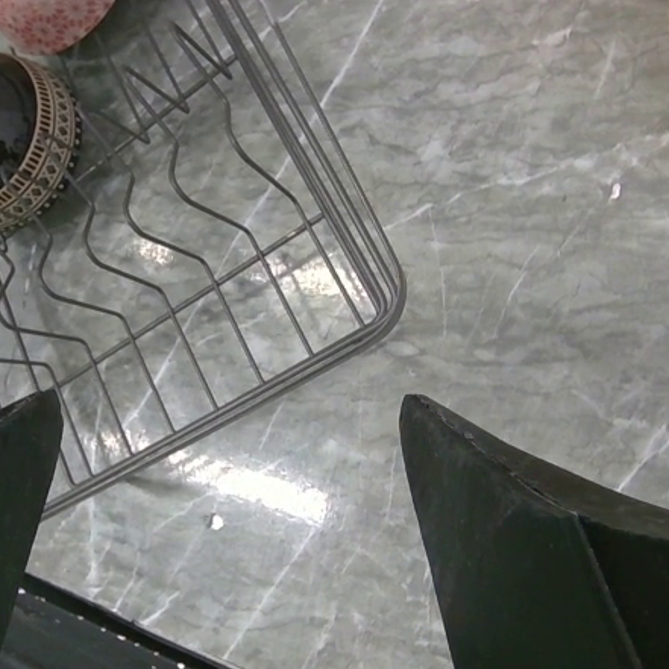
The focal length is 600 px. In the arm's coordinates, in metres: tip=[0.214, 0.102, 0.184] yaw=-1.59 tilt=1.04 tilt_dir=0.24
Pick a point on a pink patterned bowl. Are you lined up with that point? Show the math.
Pink patterned bowl: pixel (43, 9)
Going straight down, the gripper lands at: (380, 402)
Offset right in the picture ≈ -0.173 m
Offset up in the picture ≈ 0.224 m
Picture right, in the arm's axes = (cos(yaw), sin(yaw)) = (cos(-1.59), sin(-1.59)) = (-0.019, -1.000)
Picture up, in the arm's axes = (-sin(yaw), cos(yaw)) = (1.000, -0.019)
Move = offset right * picture right + offset up * picture up = -0.173 * (-0.019, -1.000) + 0.224 * (1.000, -0.019) = (0.227, 0.169) m
Target = tip + move = (0.214, 0.102) + (0.227, 0.169) = (0.441, 0.271) m
Distance to move = sqrt(0.227^2 + 0.169^2) = 0.283 m
Lined up (within 0.02 m)? 0.283 >= 0.02, so no
